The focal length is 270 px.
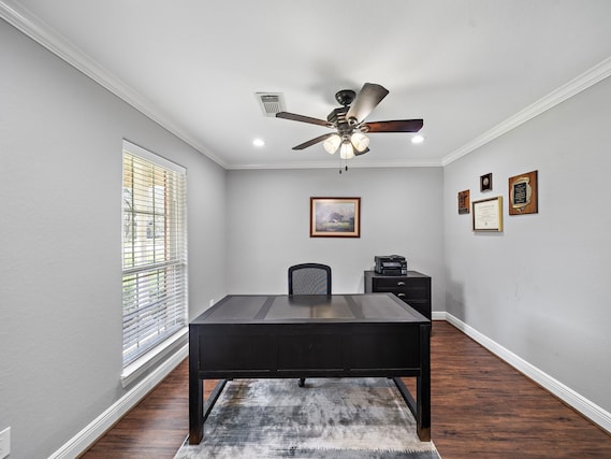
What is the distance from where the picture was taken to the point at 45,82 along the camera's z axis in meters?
1.59

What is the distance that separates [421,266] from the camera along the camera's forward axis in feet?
13.7

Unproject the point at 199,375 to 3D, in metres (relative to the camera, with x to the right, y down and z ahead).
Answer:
(-0.69, 0.96, 1.83)

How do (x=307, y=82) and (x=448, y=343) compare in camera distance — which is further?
(x=448, y=343)

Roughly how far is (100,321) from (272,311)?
3.81 ft

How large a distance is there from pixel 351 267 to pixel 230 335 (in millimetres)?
2752

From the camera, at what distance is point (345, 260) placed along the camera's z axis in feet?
14.1

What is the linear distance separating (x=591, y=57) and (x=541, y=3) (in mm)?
784

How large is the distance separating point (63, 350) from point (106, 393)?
54 centimetres

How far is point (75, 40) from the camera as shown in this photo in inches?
64.6

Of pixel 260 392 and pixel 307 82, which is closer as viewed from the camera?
pixel 307 82

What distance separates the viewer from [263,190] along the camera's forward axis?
4404 millimetres

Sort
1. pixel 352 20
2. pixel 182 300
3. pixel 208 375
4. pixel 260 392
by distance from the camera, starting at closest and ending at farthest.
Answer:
pixel 352 20
pixel 208 375
pixel 260 392
pixel 182 300

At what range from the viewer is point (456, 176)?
377 centimetres

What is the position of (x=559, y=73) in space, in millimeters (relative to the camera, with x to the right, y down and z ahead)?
(1799, -1098, 1836)

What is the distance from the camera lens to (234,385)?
8.22ft

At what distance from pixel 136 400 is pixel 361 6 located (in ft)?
10.2

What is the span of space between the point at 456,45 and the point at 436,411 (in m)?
2.53

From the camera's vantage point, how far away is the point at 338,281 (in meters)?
4.30

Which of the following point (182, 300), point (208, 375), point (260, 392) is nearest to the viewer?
point (208, 375)

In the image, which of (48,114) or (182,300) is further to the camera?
(182,300)

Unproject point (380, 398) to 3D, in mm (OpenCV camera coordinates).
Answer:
(629, 1395, 2228)

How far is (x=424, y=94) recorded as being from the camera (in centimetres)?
213
